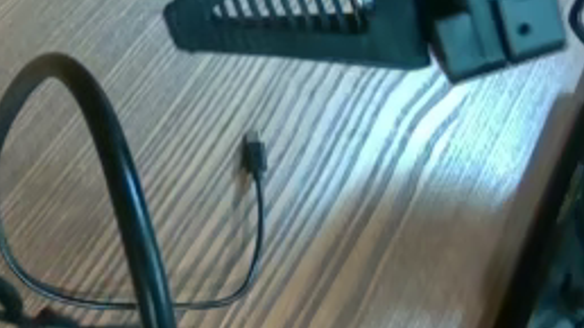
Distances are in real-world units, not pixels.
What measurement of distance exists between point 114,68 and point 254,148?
8.5cm

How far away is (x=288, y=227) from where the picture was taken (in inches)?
15.57

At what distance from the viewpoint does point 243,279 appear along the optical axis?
1.236 ft

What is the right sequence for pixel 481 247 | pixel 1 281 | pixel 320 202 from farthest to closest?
pixel 481 247
pixel 320 202
pixel 1 281

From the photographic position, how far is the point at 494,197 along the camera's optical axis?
472 mm

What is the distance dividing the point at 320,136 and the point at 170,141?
0.089 metres

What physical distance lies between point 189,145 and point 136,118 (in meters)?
0.031

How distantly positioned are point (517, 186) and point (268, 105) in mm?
177

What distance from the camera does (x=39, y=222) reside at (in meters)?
0.329

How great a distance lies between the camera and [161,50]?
1.228 ft

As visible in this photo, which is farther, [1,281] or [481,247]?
[481,247]

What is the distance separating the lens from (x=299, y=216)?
0.400 m

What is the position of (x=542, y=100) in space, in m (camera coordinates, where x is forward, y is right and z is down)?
(0.506, 0.159, -0.042)

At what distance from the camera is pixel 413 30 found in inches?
8.27

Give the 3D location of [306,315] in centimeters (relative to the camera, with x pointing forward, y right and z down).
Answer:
(39.2, 0.6, 7.9)

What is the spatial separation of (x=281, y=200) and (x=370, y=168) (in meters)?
0.061

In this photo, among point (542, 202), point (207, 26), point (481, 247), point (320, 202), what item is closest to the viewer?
point (207, 26)

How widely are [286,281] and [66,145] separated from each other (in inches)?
5.27

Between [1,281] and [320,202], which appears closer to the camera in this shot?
[1,281]

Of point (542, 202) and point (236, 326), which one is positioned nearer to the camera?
point (236, 326)

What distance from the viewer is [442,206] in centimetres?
45.0

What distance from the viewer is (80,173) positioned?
34.3 centimetres

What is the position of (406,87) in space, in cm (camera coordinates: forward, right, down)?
(45.2, 6.6, -4.6)
